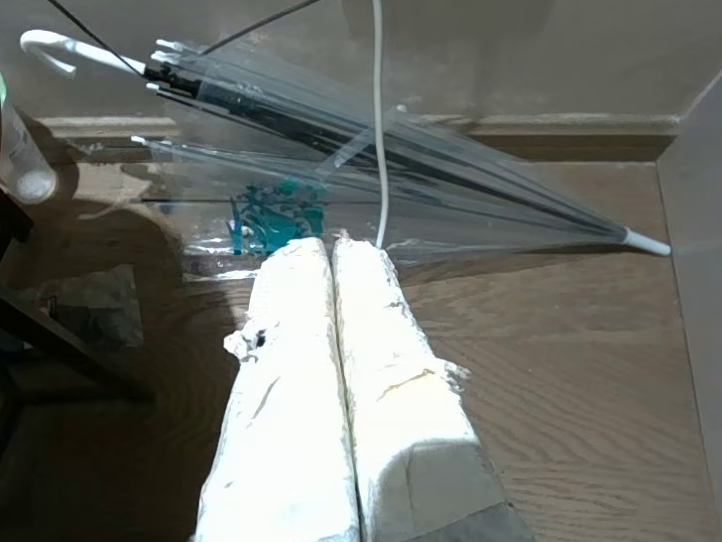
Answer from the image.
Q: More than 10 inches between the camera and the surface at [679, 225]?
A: Yes
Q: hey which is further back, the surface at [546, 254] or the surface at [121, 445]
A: surface at [546, 254]
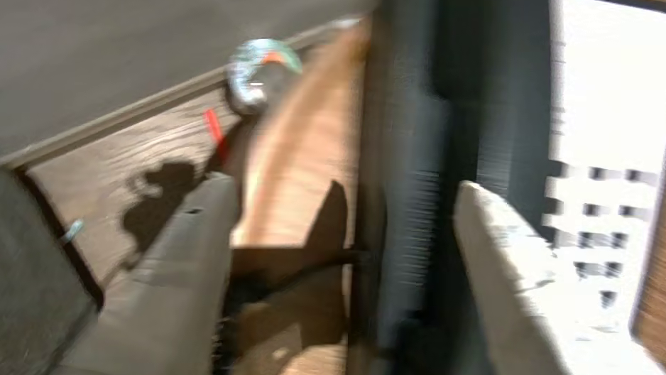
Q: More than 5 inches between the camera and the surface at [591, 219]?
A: Yes
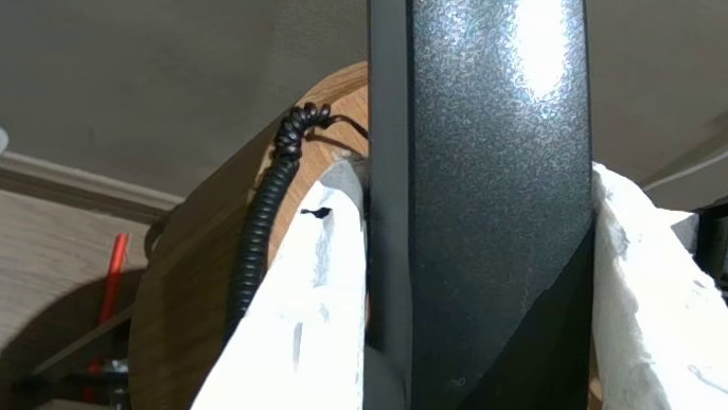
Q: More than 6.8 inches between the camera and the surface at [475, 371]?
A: No
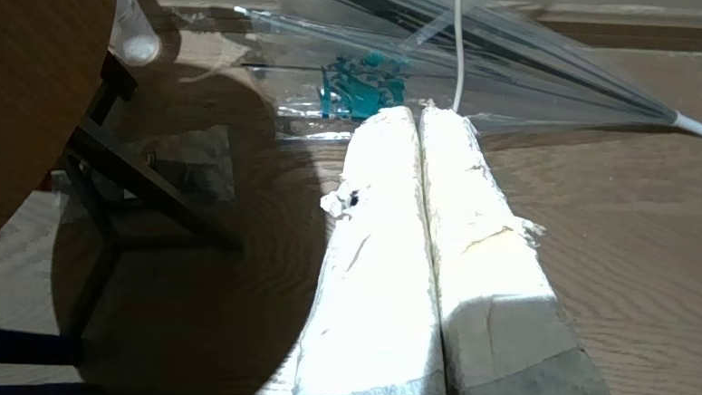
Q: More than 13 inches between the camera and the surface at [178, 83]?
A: Yes
